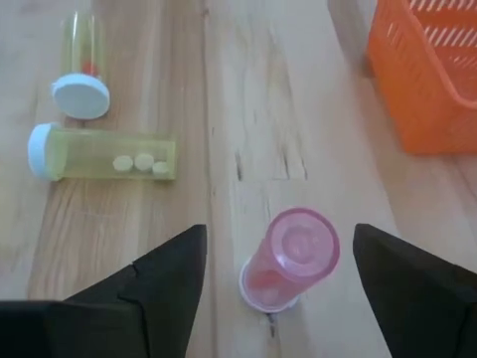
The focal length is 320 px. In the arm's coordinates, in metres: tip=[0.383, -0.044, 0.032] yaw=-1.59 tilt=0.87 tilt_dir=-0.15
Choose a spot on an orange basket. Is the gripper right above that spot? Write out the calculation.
Orange basket: pixel (469, 55)
Where the gripper would land: (281, 235)
Error right in the image ≈ 0.163 m
Error up in the image ≈ 0.163 m
Image right, in the arm's axes = (cos(yaw), sin(yaw)) = (cos(-1.59), sin(-1.59)) = (-0.019, -1.000)
Image up, in the arm's axes = (-sin(yaw), cos(yaw)) = (1.000, -0.019)
Move = error right × image right + error up × image up = 0.163 × (-0.019, -1.000) + 0.163 × (1.000, -0.019) = (0.160, -0.166) m
New position = tip + move = (0.383, -0.044) + (0.160, -0.166) = (0.543, -0.210) m
Distance to move = √(0.160² + (-0.166)²) = 0.231 m
Lined up (within 0.02 m)? 0.231 ≥ 0.02, so no
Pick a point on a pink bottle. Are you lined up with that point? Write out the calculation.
Pink bottle: pixel (294, 260)
Where the gripper would land: (281, 235)
Error right in the image ≈ 0.000 m
Error up in the image ≈ -0.013 m
Image right, in the arm's axes = (cos(yaw), sin(yaw)) = (cos(-1.59), sin(-1.59)) = (-0.019, -1.000)
Image up, in the arm's axes = (-sin(yaw), cos(yaw)) = (1.000, -0.019)
Move = error right × image right + error up × image up = 0.000 × (-0.019, -1.000) + (-0.013) × (1.000, -0.019) = (-0.013, 0.000) m
New position = tip + move = (0.383, -0.044) + (-0.013, 0.000) = (0.370, -0.044) m
Distance to move = √((-0.013)² + 0.000²) = 0.013 m
Lined up (within 0.02 m)? 0.013 < 0.02, so yes
